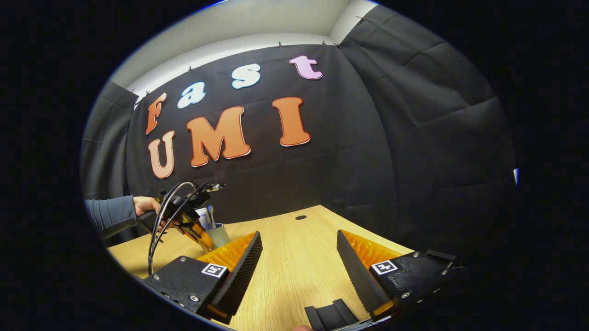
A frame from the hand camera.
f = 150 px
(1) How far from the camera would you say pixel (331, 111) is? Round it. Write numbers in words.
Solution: seventy-one centimetres
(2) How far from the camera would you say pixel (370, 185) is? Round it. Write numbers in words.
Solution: seventy-four centimetres
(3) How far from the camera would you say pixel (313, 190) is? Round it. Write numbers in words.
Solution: seventy-five centimetres
